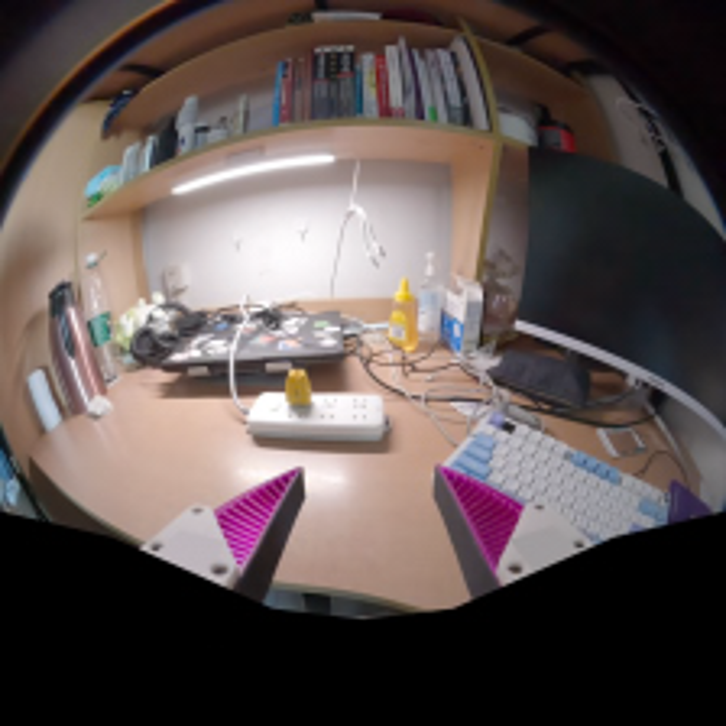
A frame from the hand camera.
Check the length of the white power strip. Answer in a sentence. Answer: The overall length of the white power strip works out to 17.6 cm.
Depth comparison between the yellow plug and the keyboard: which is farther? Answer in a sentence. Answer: Of the two, the yellow plug and the keyboard, the farther is the yellow plug.
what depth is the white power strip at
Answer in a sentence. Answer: The range from the camera to the white power strip is 35.2 cm.
